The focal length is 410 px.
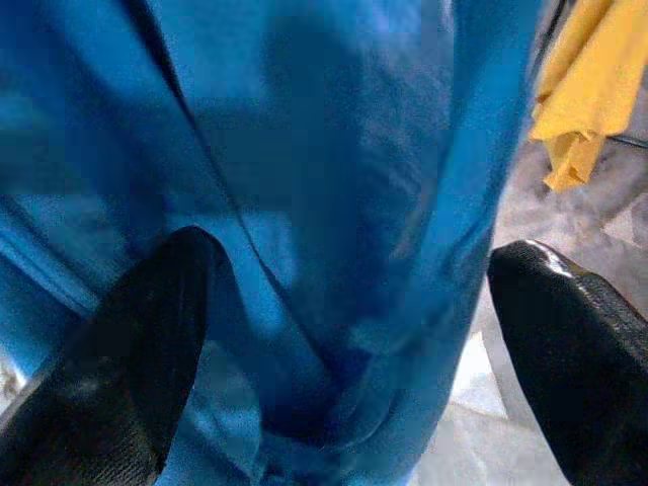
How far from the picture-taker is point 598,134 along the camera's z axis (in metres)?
0.681

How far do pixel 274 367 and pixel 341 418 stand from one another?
0.024m

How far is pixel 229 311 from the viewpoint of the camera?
0.104m

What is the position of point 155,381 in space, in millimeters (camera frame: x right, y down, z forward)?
(-27, 23, 66)

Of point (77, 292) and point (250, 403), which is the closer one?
point (77, 292)

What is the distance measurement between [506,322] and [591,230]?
955 mm

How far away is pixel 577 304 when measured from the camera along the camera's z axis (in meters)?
0.071

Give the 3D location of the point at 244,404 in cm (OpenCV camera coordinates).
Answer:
(-2.1, 4.5, 11.1)

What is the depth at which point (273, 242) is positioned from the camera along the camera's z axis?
0.327 ft

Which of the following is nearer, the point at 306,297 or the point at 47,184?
the point at 47,184

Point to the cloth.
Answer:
(334, 152)

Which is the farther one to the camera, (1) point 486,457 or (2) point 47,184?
(1) point 486,457

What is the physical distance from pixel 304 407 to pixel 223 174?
2.68 inches

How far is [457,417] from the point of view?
734mm

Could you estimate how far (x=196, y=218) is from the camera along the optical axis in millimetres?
95

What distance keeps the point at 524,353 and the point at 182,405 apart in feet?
0.222

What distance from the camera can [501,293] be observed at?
0.091 m

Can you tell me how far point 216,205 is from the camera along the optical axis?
101 mm
